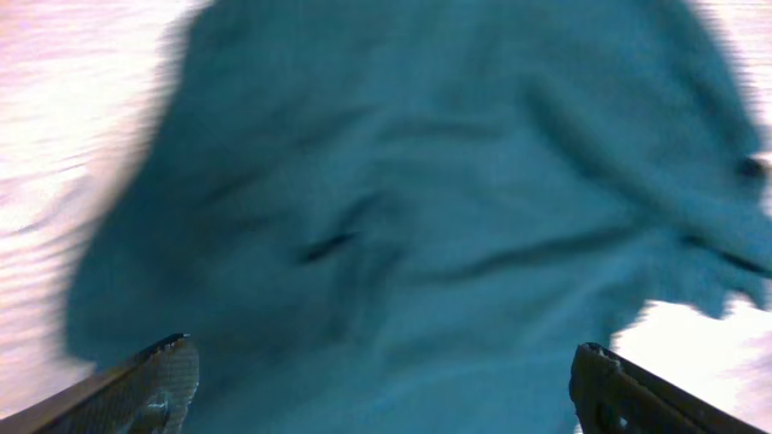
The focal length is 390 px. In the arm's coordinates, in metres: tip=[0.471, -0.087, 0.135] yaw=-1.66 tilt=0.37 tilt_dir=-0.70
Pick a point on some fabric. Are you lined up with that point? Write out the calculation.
Fabric: pixel (449, 174)
Spot straight below the gripper: (333, 240)
Error right in the image ~ 0.071 m
Error up in the image ~ 0.038 m
Image right, in the arm's axes = (cos(yaw), sin(yaw)) = (cos(-1.66), sin(-1.66)) = (-0.089, -0.996)
Image up, in the arm's axes = (-sin(yaw), cos(yaw)) = (0.996, -0.089)
Move = error right * image right + error up * image up = 0.071 * (-0.089, -0.996) + 0.038 * (0.996, -0.089) = (0.032, -0.074) m
New position = tip + move = (0.471, -0.087) + (0.032, -0.074) = (0.503, -0.161) m
Distance to move = sqrt(0.032**2 + (-0.074)**2) = 0.081 m
Lined up (within 0.02 m)? 0.081 >= 0.02, so no
